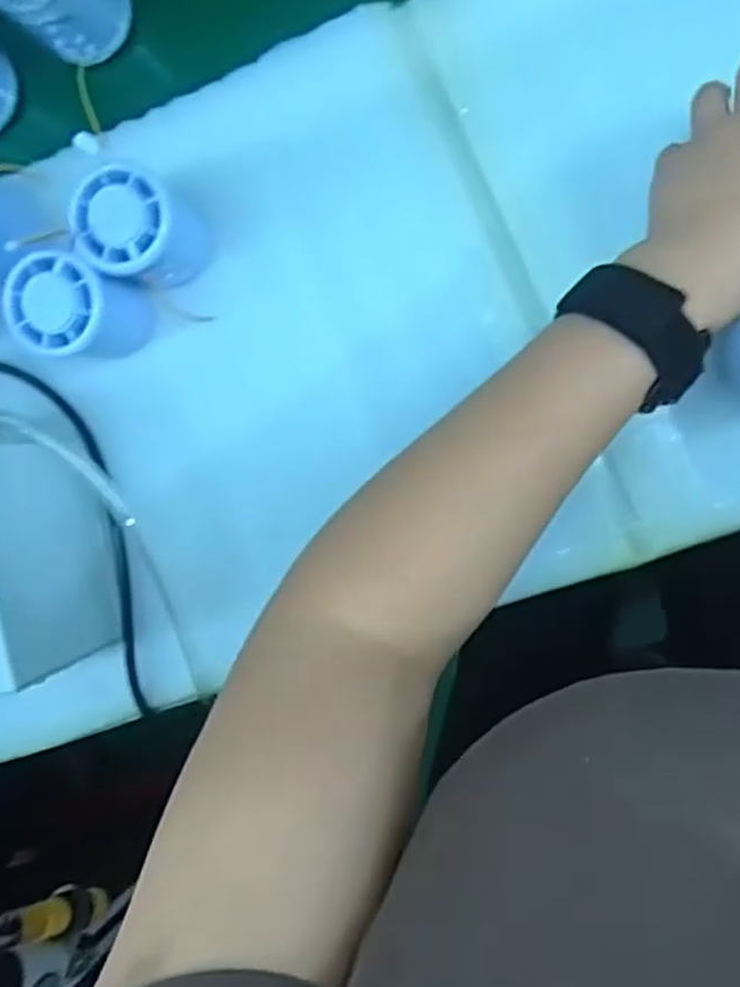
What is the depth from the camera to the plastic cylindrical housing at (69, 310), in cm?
42.9
